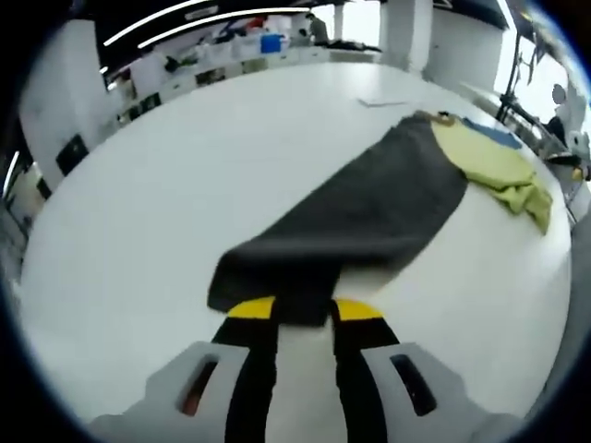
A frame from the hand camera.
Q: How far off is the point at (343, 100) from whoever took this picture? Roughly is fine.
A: Close to 14 in.
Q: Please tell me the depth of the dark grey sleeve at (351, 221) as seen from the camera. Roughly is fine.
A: Roughly 6 in from the viewpoint.
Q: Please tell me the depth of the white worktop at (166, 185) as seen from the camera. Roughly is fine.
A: The white worktop at (166, 185) sits about 8 in away.
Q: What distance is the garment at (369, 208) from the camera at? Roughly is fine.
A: Approximately 7 in.
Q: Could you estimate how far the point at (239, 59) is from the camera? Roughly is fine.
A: 60 in, roughly.
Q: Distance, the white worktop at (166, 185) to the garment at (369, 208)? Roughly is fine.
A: Looks like 9 in.
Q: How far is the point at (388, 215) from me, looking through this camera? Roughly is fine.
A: About 6 in from the camera.
